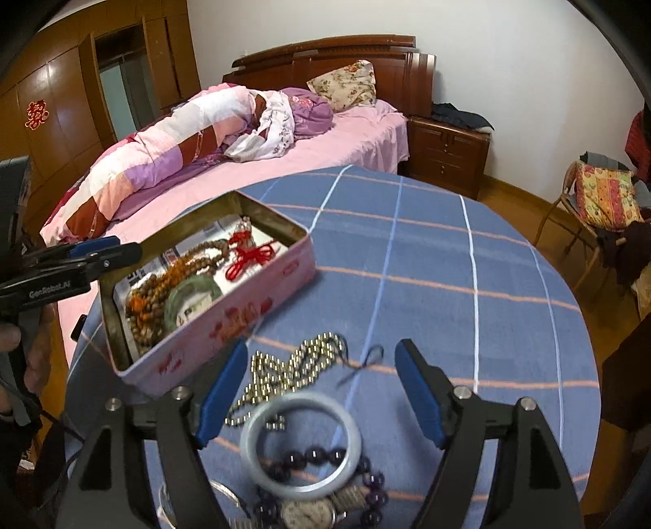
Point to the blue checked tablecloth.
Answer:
[427,252]

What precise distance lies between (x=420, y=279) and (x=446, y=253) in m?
0.049

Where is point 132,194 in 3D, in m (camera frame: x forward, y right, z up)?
(0.692, -0.680, 0.307)

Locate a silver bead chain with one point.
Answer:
[293, 370]

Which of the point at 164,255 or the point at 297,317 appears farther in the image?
the point at 164,255

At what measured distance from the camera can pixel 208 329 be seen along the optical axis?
0.168 m

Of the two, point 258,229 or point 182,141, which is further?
point 182,141

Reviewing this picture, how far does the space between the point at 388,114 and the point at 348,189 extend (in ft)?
4.371

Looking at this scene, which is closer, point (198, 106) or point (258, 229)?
point (258, 229)

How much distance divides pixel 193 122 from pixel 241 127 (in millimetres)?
221

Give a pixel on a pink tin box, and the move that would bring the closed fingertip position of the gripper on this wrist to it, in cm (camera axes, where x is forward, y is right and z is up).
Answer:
(228,322), offset (5.0, -6.9, 0.3)

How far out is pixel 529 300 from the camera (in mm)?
178

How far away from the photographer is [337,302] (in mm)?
213

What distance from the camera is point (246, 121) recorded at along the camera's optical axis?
0.869 m

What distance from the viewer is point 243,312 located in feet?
0.612

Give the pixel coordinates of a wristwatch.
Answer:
(309, 509)

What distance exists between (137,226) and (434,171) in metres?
1.592

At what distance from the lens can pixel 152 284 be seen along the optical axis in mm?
209

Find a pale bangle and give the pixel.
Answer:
(301,444)

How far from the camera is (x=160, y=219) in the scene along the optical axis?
0.638m

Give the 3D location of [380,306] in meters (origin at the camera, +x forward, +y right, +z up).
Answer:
(0.205, 0.053, -0.024)

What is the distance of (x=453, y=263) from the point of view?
0.735ft
